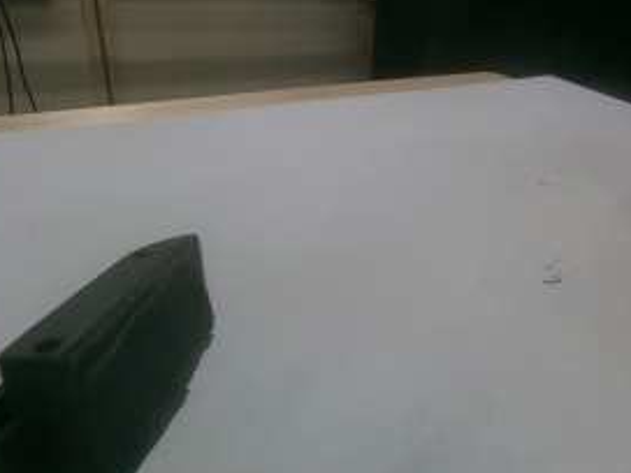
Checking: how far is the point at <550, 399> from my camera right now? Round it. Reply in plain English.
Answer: The point at <550, 399> sits 20 centimeters from the camera.
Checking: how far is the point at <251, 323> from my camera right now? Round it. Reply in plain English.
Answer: The point at <251, 323> sits 23 centimeters from the camera.
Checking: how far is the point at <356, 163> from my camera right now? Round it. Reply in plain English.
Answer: The point at <356, 163> sits 37 centimeters from the camera.
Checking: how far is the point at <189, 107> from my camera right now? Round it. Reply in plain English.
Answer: The point at <189, 107> sits 51 centimeters from the camera.
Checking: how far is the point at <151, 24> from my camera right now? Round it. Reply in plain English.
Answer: The point at <151, 24> sits 142 centimeters from the camera.
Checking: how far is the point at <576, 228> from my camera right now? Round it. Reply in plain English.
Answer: The point at <576, 228> sits 31 centimeters from the camera.
